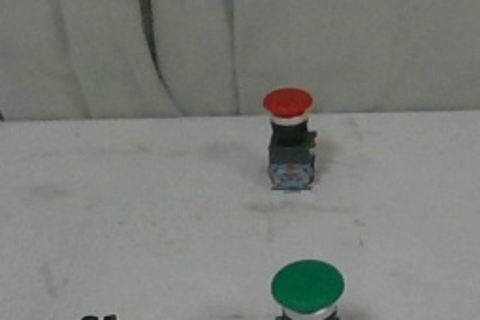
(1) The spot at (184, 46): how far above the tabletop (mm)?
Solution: around 79 millimetres
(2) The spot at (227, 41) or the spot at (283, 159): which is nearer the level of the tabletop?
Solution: the spot at (283, 159)
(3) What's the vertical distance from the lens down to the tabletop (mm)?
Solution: around 333 millimetres
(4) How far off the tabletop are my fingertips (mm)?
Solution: around 262 millimetres
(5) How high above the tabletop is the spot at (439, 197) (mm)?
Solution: around 0 millimetres
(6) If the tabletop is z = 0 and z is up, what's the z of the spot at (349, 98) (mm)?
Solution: around 19 millimetres
